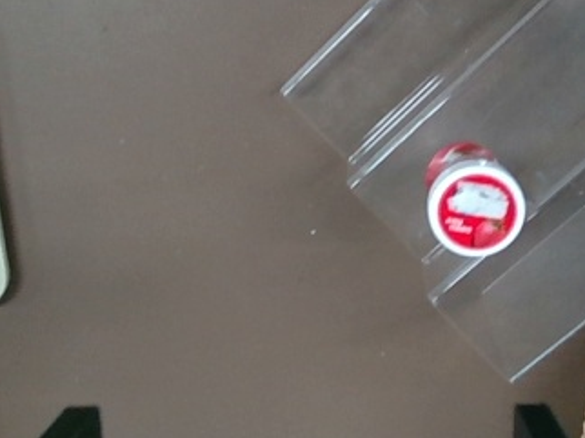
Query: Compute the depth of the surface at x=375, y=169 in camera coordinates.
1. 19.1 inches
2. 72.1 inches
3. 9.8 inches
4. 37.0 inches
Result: 1. 19.1 inches
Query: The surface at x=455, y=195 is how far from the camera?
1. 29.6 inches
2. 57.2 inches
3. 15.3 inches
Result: 3. 15.3 inches
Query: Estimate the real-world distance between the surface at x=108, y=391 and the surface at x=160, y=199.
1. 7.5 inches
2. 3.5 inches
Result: 1. 7.5 inches
